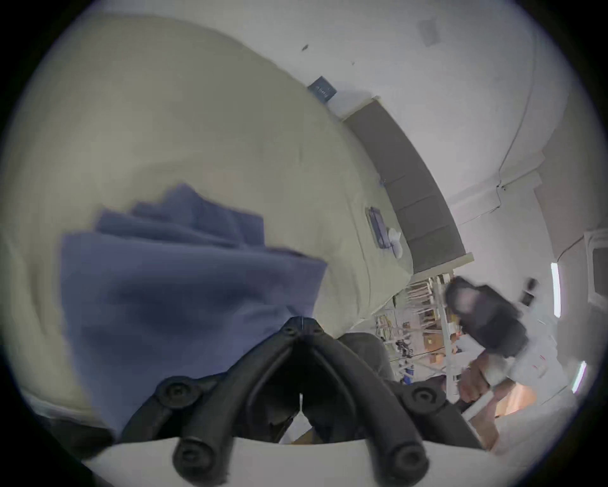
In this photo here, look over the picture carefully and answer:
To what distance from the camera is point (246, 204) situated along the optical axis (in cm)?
20.5

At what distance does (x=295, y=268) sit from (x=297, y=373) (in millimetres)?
150

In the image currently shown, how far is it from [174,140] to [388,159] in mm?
1017

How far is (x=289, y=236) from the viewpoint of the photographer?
248 mm

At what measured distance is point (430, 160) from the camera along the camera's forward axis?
5.939 ft

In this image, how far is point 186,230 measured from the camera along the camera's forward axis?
0.134 m

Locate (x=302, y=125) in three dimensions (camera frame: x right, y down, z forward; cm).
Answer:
(-0.4, -33.5, 43.8)

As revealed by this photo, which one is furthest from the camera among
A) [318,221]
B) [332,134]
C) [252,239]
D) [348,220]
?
[332,134]

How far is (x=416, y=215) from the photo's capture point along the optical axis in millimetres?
773

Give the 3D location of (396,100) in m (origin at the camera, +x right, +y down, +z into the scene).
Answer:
(0.734, -1.141, 0.997)

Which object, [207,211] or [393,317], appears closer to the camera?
[207,211]

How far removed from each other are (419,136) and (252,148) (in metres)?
1.980

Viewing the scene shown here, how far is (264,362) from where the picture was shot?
0.065m

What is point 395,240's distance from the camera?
27.30 inches

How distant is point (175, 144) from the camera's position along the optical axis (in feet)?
0.477

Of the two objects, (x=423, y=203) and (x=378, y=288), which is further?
(x=423, y=203)

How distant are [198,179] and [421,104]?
71.39 inches

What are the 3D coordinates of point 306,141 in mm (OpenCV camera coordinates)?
(6, -260, 410)

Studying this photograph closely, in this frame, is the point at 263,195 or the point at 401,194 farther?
the point at 401,194

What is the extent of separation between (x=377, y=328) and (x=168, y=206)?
1.788 metres

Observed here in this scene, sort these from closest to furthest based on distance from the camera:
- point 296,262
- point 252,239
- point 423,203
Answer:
1. point 252,239
2. point 296,262
3. point 423,203

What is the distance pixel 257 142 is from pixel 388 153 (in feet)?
2.933

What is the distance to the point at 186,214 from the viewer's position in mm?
140
